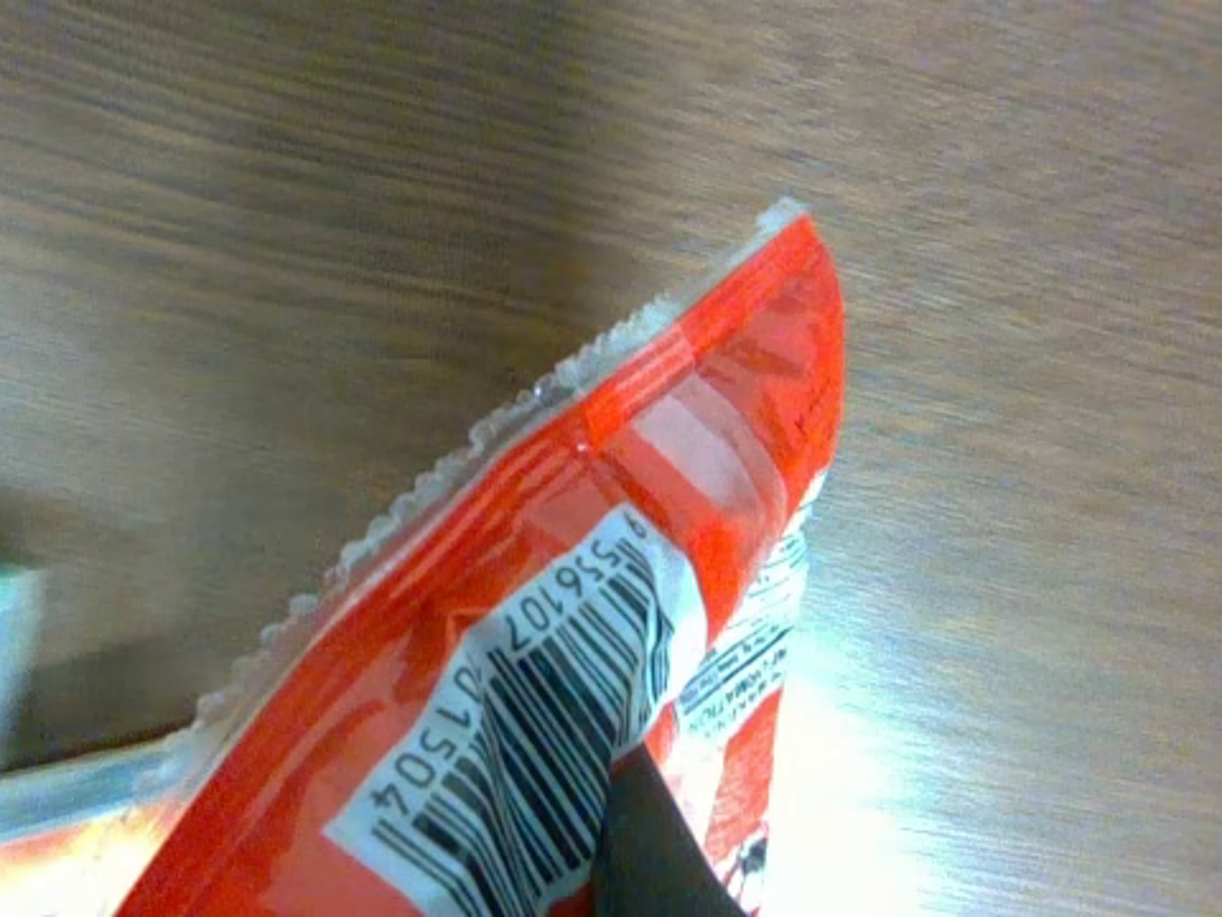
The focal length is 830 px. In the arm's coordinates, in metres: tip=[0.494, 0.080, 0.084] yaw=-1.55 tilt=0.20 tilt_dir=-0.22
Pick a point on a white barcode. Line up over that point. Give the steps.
White barcode: pixel (510, 739)
Spot straight below the gripper: (483, 522)
Error right in the picture ≈ 0.000 m
Error up in the picture ≈ 0.014 m (measured parallel to the ground, though from here the point appears below the landing spot)
Picture right, in the arm's axes = (cos(yaw), sin(yaw)) = (cos(-1.55), sin(-1.55)) = (0.021, -1.000)
Picture up, in the arm's axes = (-sin(yaw), cos(yaw)) = (1.000, 0.021)
Move = error right × picture right + error up × picture up = 0.000 × (0.021, -1.000) + 0.014 × (1.000, 0.021) = (0.014, 0.000) m
New position = tip + move = (0.494, 0.080) + (0.014, 0.000) = (0.508, 0.080) m
Distance to move = √(0.014² + 0.000²) = 0.014 m
Lined up before the move (within 0.02 m)? 0.014 < 0.02, so yes
